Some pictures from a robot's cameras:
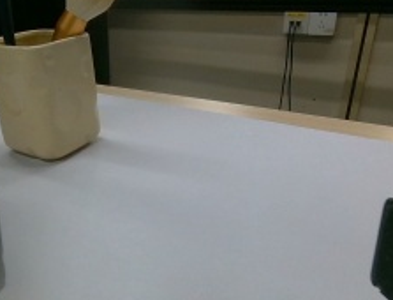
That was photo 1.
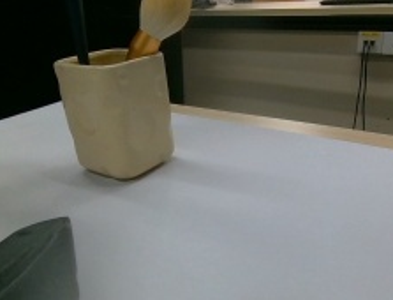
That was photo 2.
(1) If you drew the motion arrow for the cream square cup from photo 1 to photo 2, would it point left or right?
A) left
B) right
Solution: B
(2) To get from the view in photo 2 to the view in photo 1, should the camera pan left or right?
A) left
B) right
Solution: B
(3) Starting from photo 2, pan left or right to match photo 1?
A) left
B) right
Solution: B
